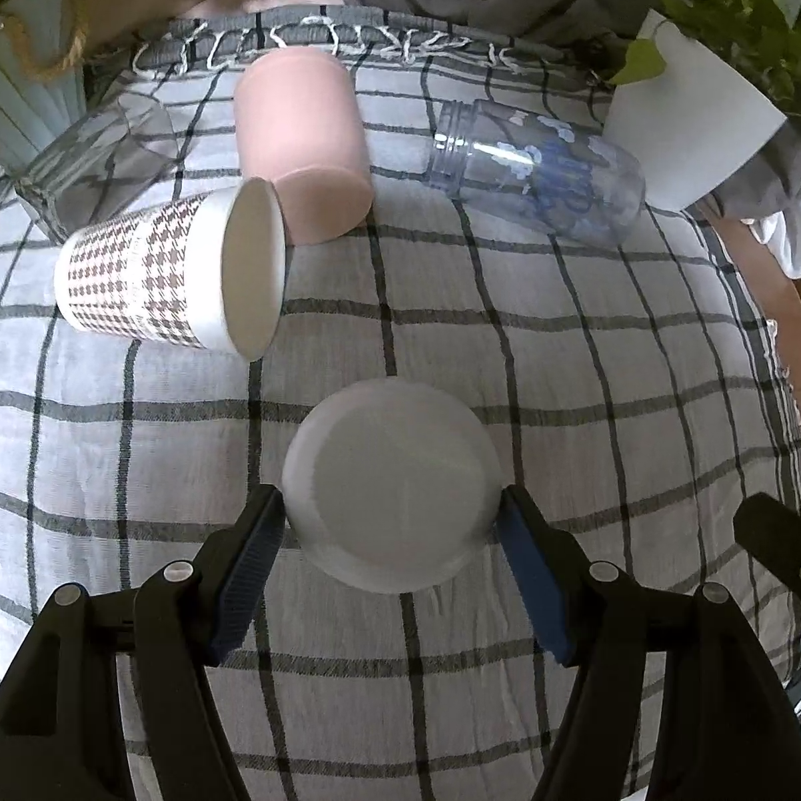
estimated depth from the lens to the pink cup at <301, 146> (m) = 0.155
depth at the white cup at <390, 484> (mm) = 99
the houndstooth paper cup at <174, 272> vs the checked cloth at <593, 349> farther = checked cloth
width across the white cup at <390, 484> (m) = 0.058
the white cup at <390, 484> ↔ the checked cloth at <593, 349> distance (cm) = 16.0
